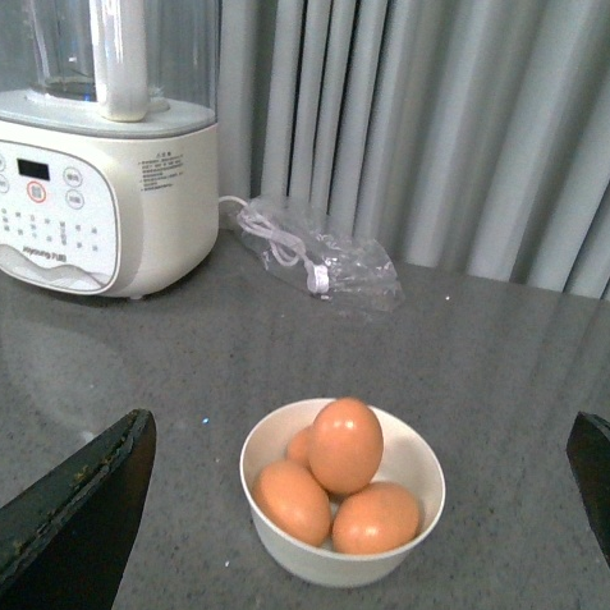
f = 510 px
Q1. how far left right up down to get on the smooth orange-brown egg at x=379, y=518
Measure in millimeters.
A1. 27 millimetres to the right / 159 millimetres down

Q2. Robot, how far forward along the gripper's axis is the smooth orange-brown egg at x=379, y=518 from your fingertips in millimeters?
A2. 103 millimetres

